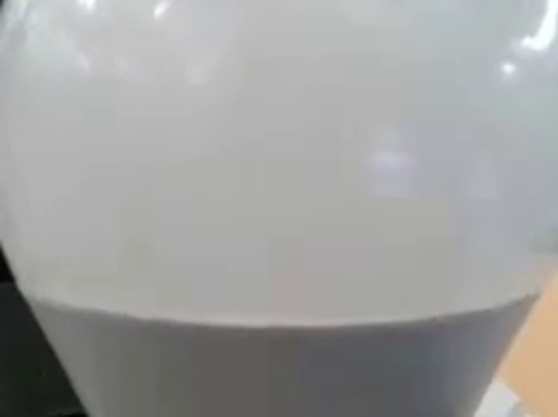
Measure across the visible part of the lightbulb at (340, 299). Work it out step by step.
True size ≈ 4.2 cm
Edge pixels: (26, 299), (535, 299)
Size in pixels = 535 − 26 = 509 px
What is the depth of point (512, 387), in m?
0.690
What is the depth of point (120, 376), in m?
0.064
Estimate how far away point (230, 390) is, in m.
0.061
